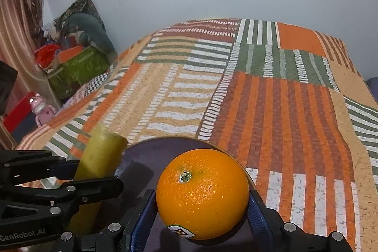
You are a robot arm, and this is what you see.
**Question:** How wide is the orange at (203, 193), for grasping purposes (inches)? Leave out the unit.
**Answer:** 2.3

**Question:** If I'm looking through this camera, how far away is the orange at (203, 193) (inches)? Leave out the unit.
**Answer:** 3.6

